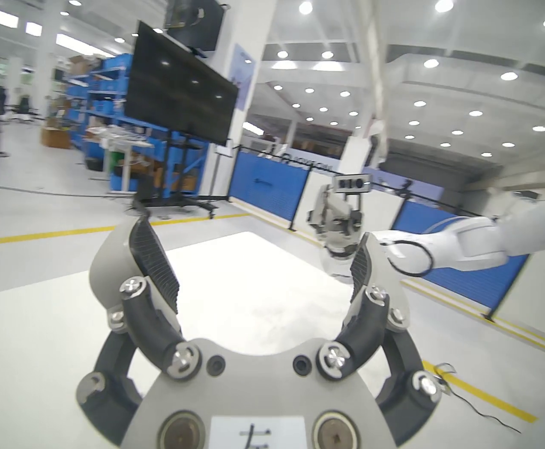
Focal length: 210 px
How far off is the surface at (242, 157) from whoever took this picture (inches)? Approx. 148.9 inches.
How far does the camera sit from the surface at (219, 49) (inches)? Approx. 97.5 inches.
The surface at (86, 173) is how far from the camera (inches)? Approx. 112.3 inches.
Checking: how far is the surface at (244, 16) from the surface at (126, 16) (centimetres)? Approx. 352.0 centimetres.
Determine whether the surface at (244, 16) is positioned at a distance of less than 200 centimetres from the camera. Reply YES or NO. NO.
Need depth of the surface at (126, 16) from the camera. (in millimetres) Approx. 3766 millimetres.
